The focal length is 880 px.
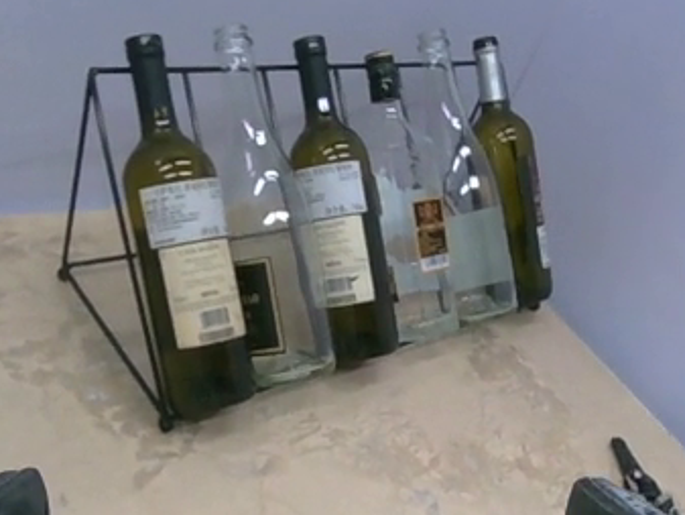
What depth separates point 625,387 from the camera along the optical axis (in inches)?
38.54

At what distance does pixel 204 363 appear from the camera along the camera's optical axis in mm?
675

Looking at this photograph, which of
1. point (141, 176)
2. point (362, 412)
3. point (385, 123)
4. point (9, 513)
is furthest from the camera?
point (385, 123)

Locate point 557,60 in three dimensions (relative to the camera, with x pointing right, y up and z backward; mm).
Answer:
(262, 237, -1089)

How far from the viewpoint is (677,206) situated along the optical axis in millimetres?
964

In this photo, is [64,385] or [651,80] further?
[651,80]

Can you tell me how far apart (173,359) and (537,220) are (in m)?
0.46

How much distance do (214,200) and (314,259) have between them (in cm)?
12.2

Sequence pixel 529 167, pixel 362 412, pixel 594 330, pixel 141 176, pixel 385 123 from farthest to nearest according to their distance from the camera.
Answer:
pixel 594 330, pixel 529 167, pixel 385 123, pixel 362 412, pixel 141 176

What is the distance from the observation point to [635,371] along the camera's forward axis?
3.351ft

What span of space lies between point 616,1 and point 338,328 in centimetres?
52.5

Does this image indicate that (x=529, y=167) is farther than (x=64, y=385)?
Yes

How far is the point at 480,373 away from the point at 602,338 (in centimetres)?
23.7

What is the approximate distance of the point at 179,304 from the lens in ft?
2.19

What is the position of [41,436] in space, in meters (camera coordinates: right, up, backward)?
(-0.227, -0.136, -0.653)

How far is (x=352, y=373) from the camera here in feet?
2.73

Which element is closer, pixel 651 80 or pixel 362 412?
pixel 362 412

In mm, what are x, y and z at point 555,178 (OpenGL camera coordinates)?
(265, 96, -1101)

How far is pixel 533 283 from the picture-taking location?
960 millimetres

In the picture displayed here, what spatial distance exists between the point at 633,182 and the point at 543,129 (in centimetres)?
14.9

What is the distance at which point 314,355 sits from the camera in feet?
2.44

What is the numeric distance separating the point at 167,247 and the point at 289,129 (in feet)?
0.67

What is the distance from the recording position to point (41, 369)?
2.312ft
